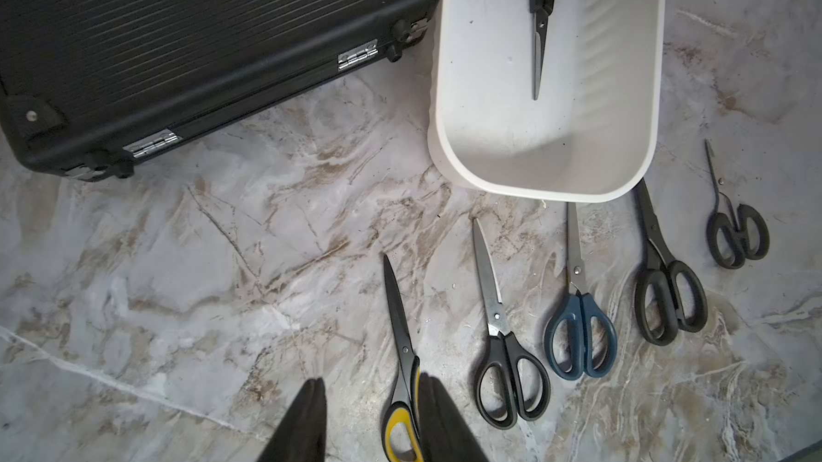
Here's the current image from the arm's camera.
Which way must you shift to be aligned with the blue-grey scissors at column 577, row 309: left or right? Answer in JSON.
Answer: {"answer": "right"}
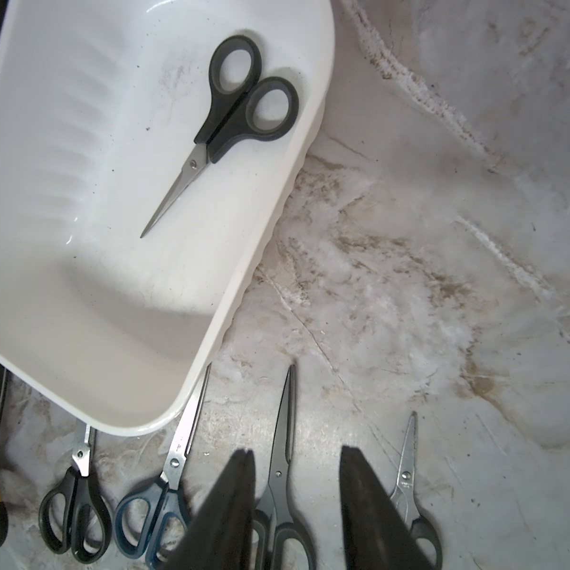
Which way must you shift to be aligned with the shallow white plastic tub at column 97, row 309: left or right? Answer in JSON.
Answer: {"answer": "left"}
